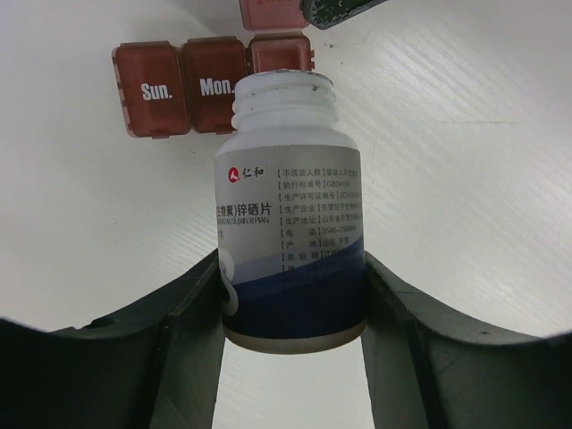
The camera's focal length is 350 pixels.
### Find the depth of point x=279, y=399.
24 cm

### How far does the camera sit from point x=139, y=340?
6 cm

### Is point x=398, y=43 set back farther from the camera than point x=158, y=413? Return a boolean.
true

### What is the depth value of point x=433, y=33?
17 cm

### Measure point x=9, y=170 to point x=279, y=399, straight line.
22 cm

